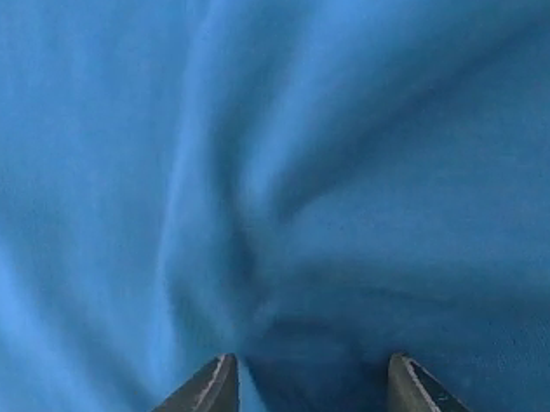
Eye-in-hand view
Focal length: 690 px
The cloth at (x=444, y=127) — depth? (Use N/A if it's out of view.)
130 mm
